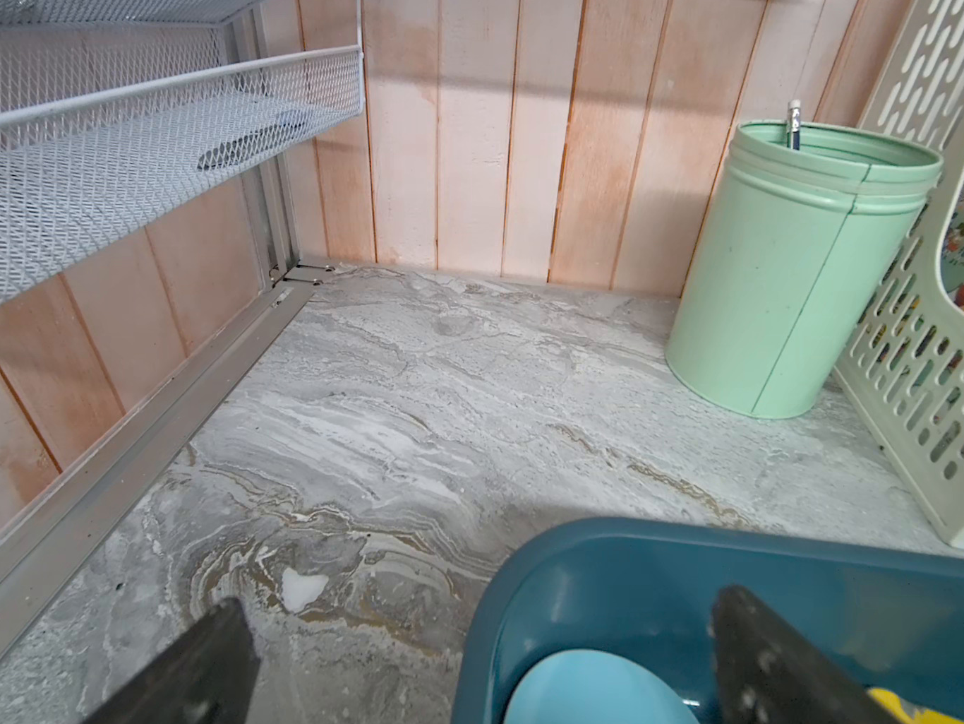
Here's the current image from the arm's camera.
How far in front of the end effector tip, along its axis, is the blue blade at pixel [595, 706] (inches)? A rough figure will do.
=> 1 inch
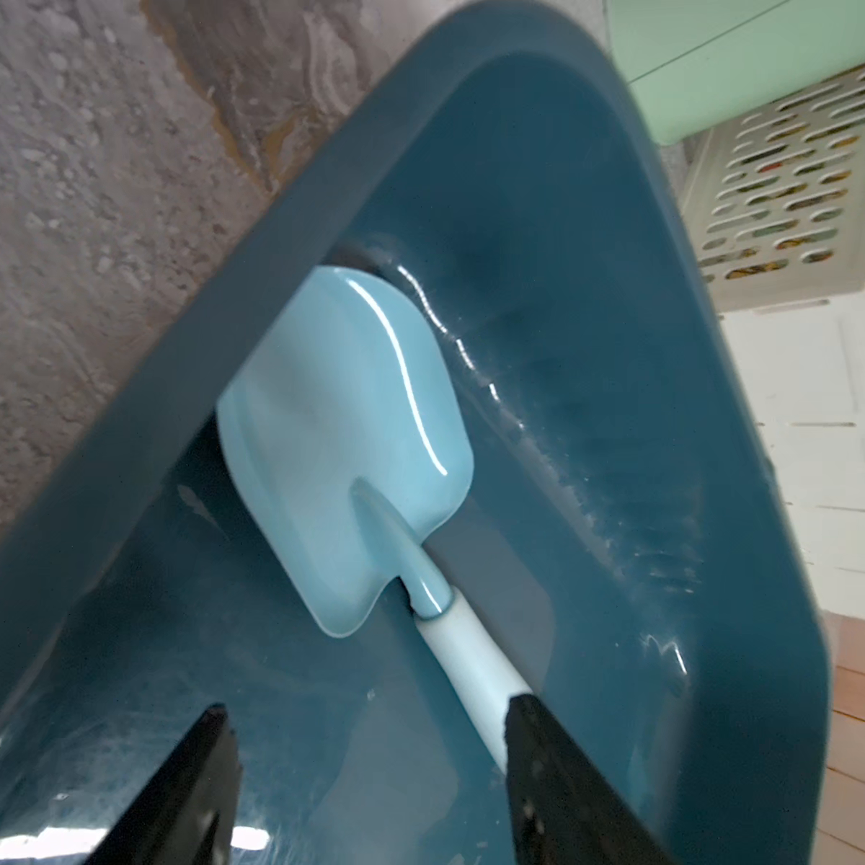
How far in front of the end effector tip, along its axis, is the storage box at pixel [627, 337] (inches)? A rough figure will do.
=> 3 inches
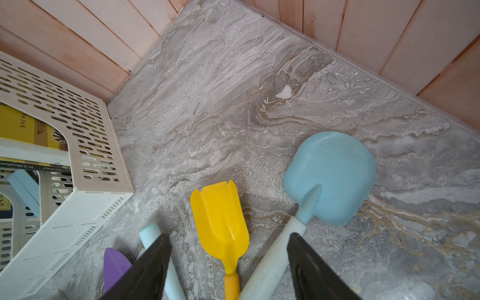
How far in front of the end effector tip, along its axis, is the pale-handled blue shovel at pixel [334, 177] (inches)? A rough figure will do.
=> 3 inches
